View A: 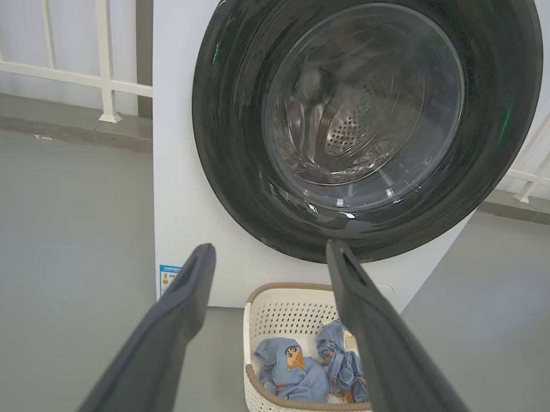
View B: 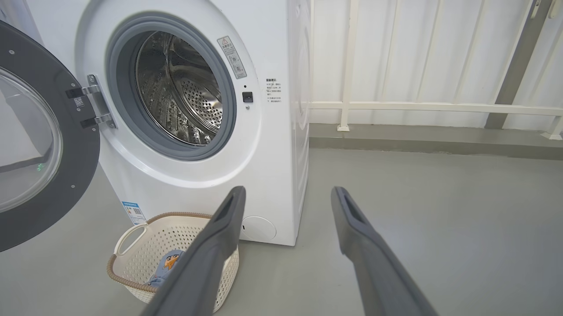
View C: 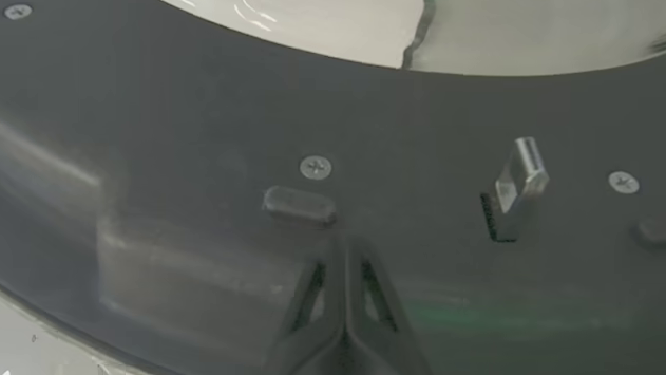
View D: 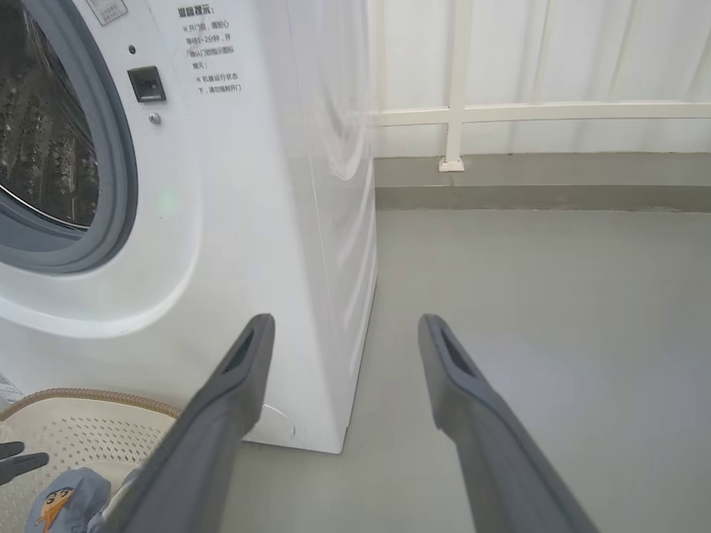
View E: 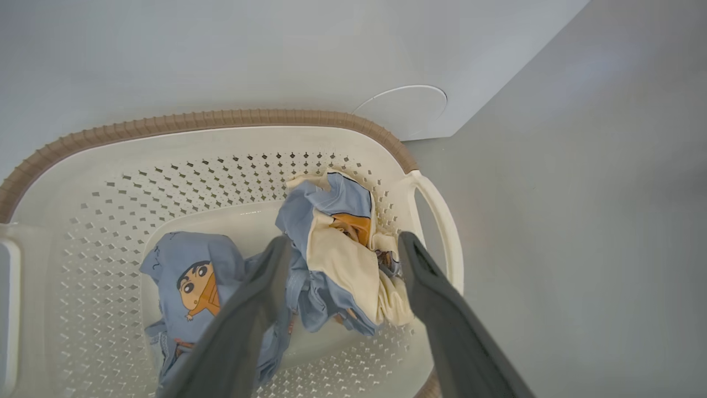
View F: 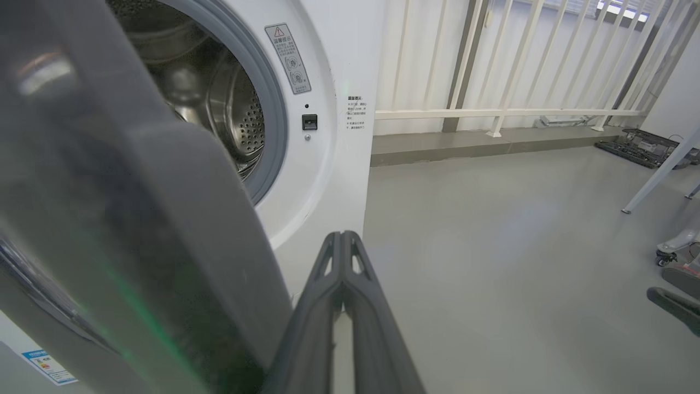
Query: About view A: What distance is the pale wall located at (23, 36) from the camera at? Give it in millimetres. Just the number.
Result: 962
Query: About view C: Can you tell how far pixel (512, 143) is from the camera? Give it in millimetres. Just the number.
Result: 132
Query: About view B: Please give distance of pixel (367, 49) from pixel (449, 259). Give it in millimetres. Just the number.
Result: 994
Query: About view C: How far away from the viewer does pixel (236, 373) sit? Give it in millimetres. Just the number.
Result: 107
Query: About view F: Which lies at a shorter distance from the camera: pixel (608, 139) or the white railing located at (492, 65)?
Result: white railing located at (492, 65)
